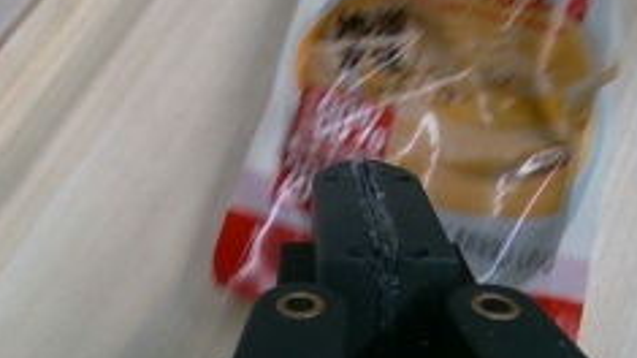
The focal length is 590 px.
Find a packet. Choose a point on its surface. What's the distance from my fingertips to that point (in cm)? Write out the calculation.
Where the fingertips would meet: pixel (362, 207), depth ~ 11.2 cm
Packet: pixel (445, 69), depth ~ 13.4 cm
Forward = object depth - fingertip depth = 13.4 - 11.2 = 2.2 cm
Right of the fingertips ~ 2.1 cm
Down from the fingertips ~ -3.0 cm
Distance = sqrt(forward**2 + right**2 + down**2) = sqrt(2.2**2 + 2.1**2 + (-3.0)**2) = 4.3 cm
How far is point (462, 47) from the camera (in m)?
0.133
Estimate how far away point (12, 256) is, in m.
0.152
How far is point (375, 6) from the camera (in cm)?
13.6
